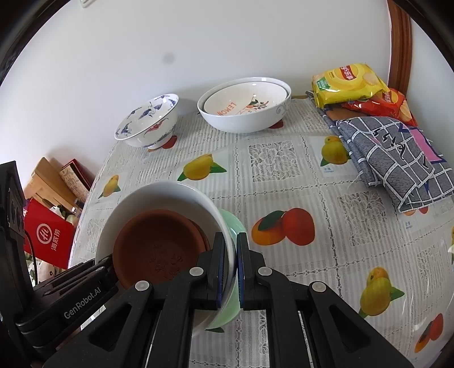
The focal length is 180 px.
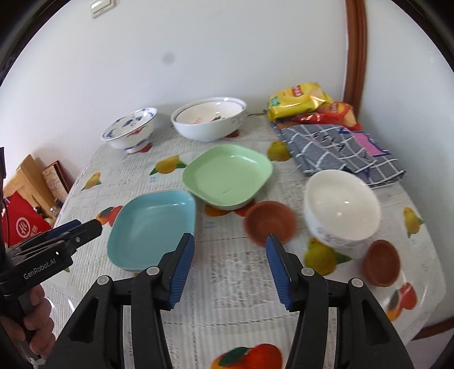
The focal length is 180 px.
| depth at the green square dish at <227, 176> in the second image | 13in |
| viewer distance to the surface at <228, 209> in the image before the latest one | 10in |
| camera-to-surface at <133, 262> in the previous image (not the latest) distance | 4in |
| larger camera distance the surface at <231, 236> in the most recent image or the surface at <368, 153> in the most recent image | the surface at <368, 153> in the most recent image |
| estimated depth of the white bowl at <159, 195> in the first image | 5in |
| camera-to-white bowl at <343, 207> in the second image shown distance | 9in |
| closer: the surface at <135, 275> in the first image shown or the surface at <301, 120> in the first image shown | the surface at <135, 275> in the first image shown |
